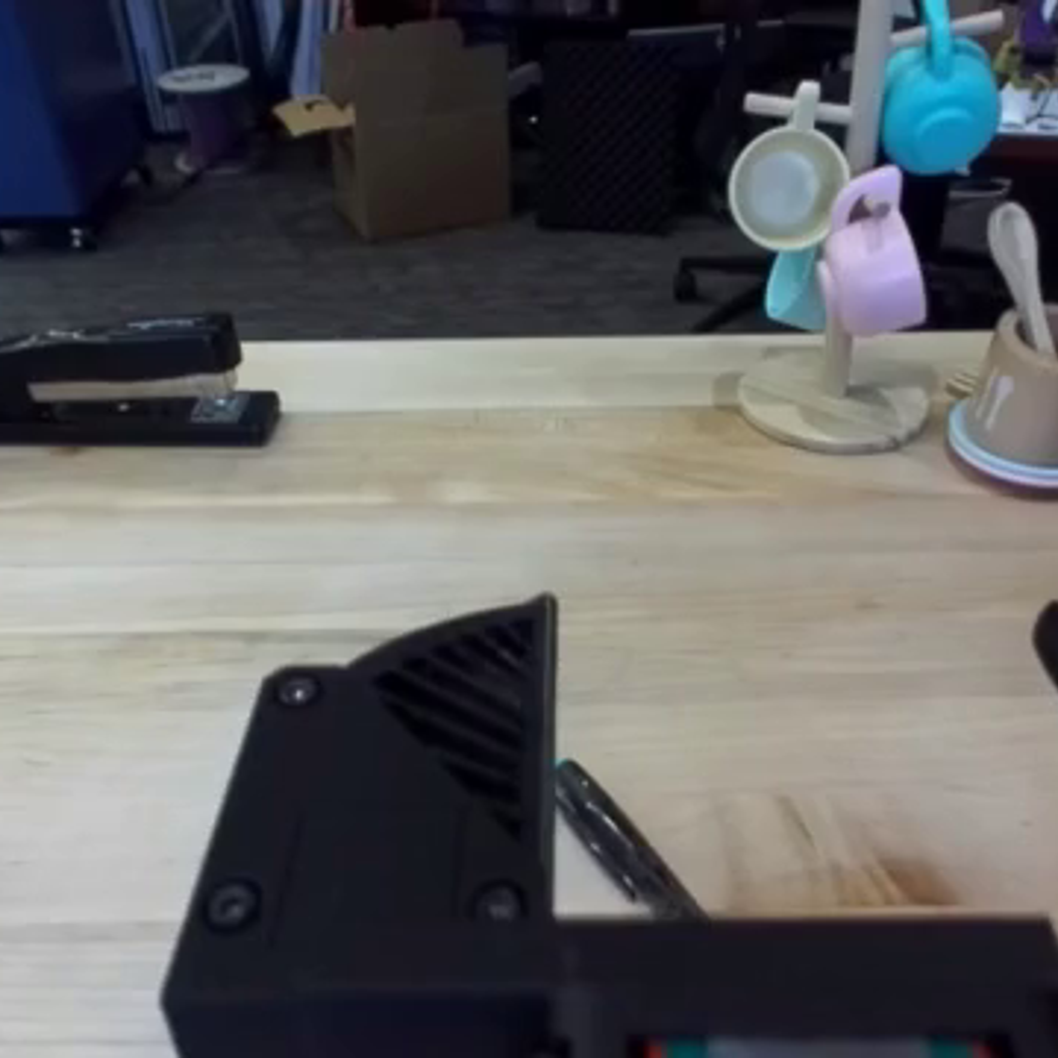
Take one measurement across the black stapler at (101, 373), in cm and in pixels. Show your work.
Real span ≈ 6.0 cm
Edges: (101, 327), (101, 445)
Span in pixels = 445 − 327 = 118 px
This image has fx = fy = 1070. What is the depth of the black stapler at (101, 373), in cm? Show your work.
Depth = focal length × real span / span in pixels = 1070 × 6.0 / 118 = 54.4 cm
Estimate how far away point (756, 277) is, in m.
2.833
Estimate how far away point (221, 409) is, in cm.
55.9
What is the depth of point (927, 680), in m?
0.417
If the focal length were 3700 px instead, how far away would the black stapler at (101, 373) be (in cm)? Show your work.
Depth = focal length × real span / span in pixels = 3700 × 6.0 / 118 = 188.1 cm
